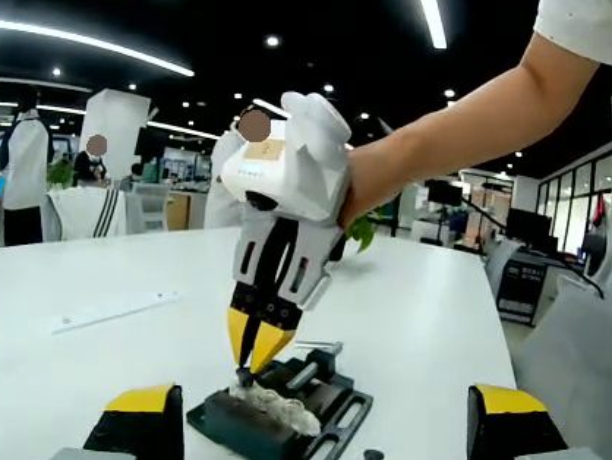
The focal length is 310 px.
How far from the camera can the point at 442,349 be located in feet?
1.48

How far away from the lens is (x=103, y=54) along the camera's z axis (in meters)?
3.56

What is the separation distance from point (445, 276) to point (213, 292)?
84.4 centimetres

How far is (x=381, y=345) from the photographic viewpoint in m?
0.46

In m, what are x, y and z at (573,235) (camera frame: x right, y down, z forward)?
(4.420, -0.032, 3.733)

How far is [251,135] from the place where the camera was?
192 mm

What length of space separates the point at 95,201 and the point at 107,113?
5.35 metres

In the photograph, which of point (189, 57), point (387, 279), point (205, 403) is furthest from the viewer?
point (189, 57)

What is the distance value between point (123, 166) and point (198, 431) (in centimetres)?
620.8

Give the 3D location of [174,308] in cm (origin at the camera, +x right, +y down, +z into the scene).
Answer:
(-22.9, 13.2, 49.2)

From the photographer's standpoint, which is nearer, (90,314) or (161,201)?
(90,314)

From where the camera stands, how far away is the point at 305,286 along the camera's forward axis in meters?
0.22

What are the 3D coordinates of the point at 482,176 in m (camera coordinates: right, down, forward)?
(3.530, -1.148, 5.475)

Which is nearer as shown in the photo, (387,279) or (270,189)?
(270,189)

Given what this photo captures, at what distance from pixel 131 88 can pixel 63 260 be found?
239.75 inches

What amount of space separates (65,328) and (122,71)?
575.0 centimetres

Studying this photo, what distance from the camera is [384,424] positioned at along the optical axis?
0.27 m

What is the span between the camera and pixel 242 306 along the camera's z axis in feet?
0.78

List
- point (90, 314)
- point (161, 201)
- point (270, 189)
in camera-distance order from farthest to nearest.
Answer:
point (161, 201), point (90, 314), point (270, 189)

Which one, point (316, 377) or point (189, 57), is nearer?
point (316, 377)

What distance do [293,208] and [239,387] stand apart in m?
0.15

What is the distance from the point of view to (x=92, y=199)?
37.74 inches

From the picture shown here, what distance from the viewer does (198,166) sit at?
617.3 centimetres
